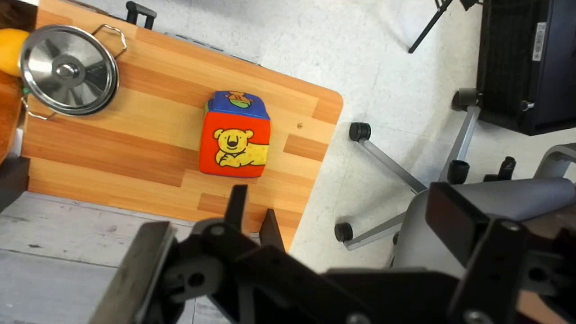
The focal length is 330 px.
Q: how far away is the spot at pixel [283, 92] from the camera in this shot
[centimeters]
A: 46.2 cm.
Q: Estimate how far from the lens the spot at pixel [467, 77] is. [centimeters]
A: 108.7 cm.
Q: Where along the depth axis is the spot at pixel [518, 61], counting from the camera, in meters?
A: 0.952 m.
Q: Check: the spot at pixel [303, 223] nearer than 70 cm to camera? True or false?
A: False.
